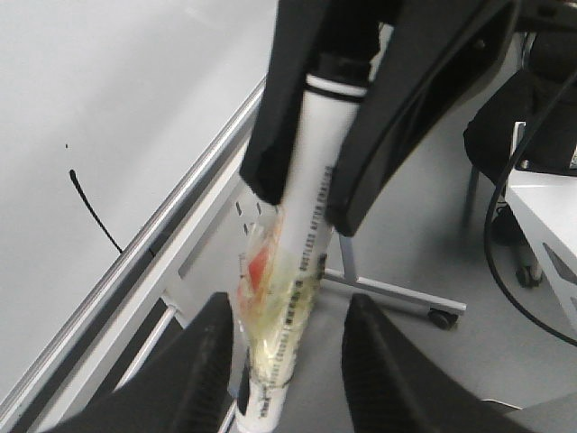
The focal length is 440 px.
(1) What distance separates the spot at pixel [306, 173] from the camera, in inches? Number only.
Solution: 4.2
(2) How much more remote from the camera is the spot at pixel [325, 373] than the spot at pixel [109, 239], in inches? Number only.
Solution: 29.8
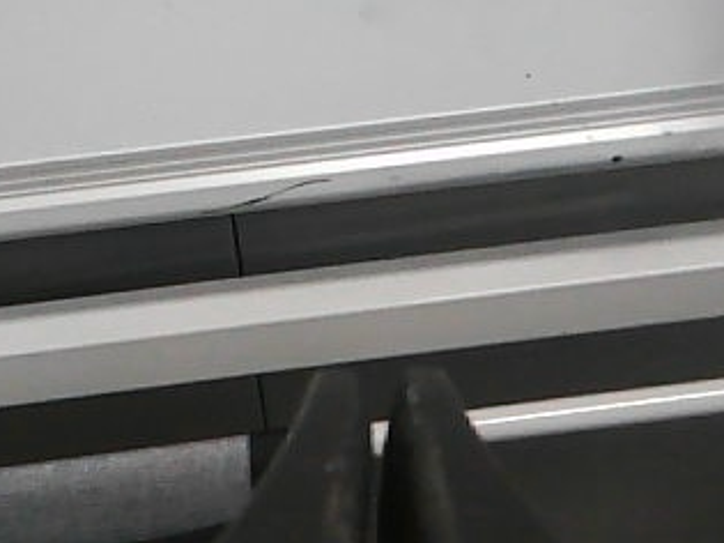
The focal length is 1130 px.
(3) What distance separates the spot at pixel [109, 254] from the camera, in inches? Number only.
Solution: 11.8
